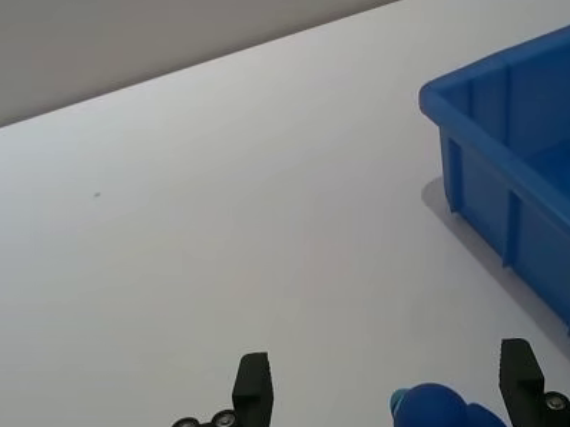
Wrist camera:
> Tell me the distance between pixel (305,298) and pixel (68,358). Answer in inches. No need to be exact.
5
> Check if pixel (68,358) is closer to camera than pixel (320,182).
Yep
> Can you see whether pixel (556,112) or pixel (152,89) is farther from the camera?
pixel (152,89)
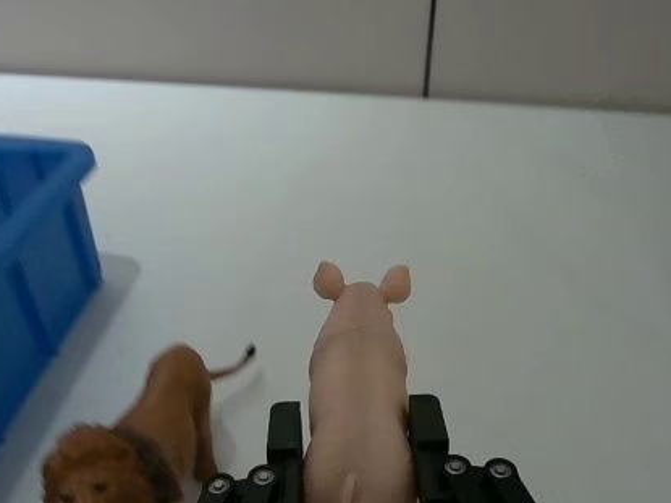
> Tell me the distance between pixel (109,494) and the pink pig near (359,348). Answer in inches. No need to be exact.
3
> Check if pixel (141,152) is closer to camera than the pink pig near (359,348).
Nope
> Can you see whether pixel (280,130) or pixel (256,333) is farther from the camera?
pixel (280,130)
